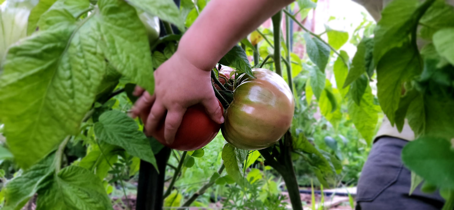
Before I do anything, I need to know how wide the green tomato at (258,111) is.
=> 9.3 cm
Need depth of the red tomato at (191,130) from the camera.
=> 43.4 cm
